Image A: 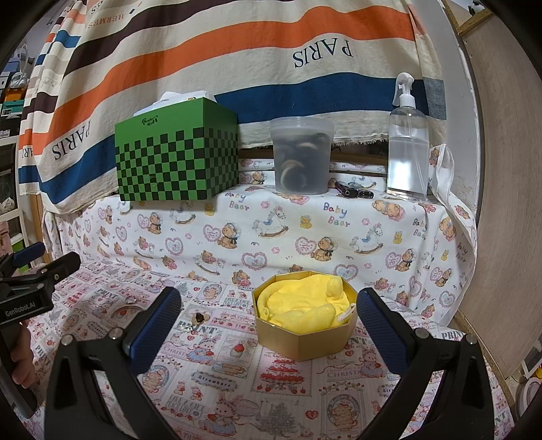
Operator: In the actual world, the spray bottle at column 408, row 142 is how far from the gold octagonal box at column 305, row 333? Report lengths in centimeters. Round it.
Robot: 30 cm
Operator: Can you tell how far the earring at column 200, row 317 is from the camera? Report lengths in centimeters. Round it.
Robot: I'd estimate 24 cm.
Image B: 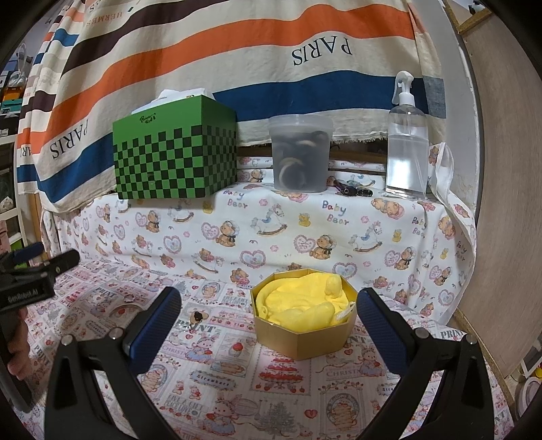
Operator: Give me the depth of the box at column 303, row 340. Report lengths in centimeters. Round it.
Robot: I'd estimate 17 cm.
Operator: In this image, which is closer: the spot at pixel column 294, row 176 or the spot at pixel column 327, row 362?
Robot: The spot at pixel column 327, row 362 is in front.
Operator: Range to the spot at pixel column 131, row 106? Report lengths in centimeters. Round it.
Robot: Somewhere near 28 cm.
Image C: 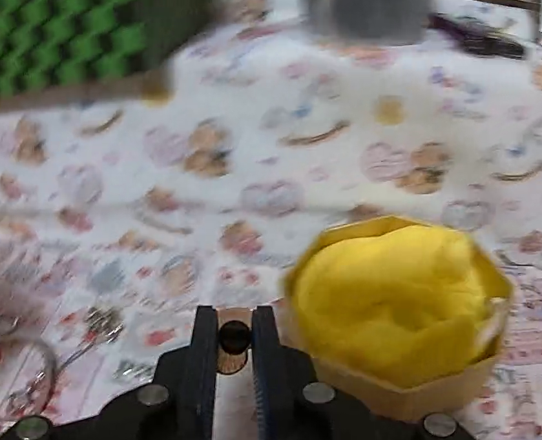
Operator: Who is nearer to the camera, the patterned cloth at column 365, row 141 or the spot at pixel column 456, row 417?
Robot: I'd say the spot at pixel column 456, row 417.
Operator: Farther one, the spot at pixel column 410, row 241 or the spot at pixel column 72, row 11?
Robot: I think the spot at pixel column 410, row 241.
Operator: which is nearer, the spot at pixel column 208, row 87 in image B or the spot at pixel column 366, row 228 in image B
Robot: The spot at pixel column 366, row 228 in image B is the nearer one.
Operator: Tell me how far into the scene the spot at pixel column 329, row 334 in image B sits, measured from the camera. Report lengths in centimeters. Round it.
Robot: That's 17 cm.
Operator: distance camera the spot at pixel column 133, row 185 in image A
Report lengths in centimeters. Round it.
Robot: The camera is 26 cm from the spot at pixel column 133, row 185 in image A.
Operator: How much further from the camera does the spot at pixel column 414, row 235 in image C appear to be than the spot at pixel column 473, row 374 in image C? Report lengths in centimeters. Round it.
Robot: About 8 cm.
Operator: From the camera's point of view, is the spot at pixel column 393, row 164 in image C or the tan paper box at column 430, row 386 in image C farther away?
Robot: I'd go with the spot at pixel column 393, row 164 in image C.
